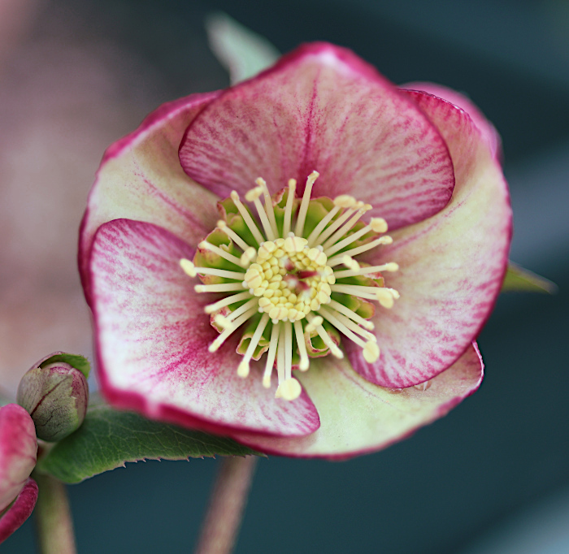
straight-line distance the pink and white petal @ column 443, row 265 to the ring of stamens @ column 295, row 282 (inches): 1
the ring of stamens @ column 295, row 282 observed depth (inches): 6
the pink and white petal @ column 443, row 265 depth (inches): 6
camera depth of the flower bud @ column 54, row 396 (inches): 5
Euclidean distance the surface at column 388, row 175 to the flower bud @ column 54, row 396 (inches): 2
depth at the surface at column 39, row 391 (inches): 5
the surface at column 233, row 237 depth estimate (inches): 6
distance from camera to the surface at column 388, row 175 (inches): 6
